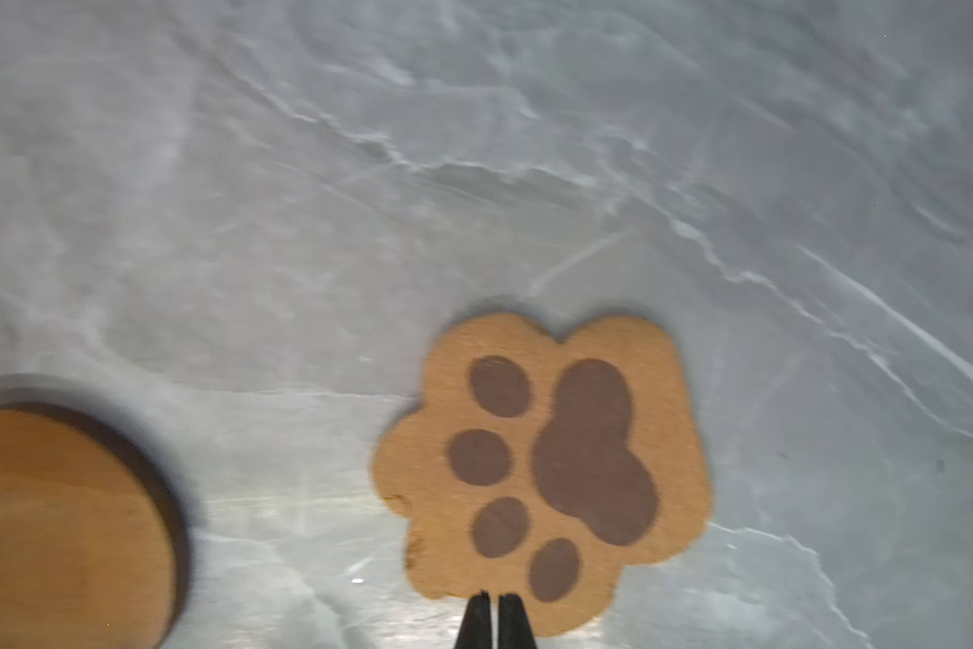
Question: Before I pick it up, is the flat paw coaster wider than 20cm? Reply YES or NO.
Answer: NO

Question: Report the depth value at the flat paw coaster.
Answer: roughly 16.1cm

